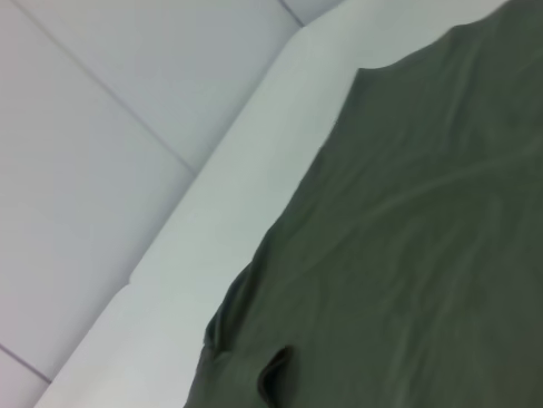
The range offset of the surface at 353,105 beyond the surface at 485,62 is 0.158 meters.
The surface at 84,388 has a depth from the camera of 0.790 meters.
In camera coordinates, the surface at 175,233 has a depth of 0.955 meters.
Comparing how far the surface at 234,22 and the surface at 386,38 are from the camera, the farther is the surface at 234,22.
